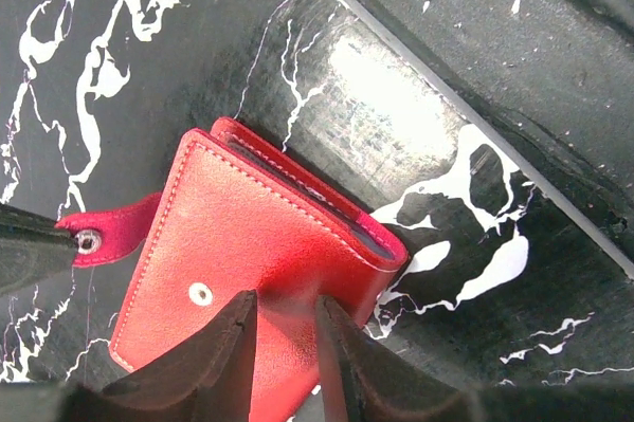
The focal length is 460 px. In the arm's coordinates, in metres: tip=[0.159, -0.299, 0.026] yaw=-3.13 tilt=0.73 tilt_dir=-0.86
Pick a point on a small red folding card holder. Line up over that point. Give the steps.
Small red folding card holder: at (257, 230)
Going straight down, the gripper lands at: (283, 304)
Error right in the picture ≈ -0.006 m
Error up in the picture ≈ 0.026 m
Picture right, in the arm's axes = (cos(yaw), sin(yaw)) = (cos(-3.13), sin(-3.13)) = (-1.000, -0.012)
Picture up, in the arm's axes = (-sin(yaw), cos(yaw)) = (0.012, -1.000)
Move = error right * picture right + error up * picture up = -0.006 * (-1.000, -0.012) + 0.026 * (0.012, -1.000) = (0.006, -0.026) m
Goal = tip + move = (0.159, -0.299) + (0.006, -0.026) = (0.165, -0.325) m
Length of the move = sqrt(0.006^2 + (-0.026)^2) = 0.027 m
Lined up before moving (within 0.02 m)? 0.027 >= 0.02, so no
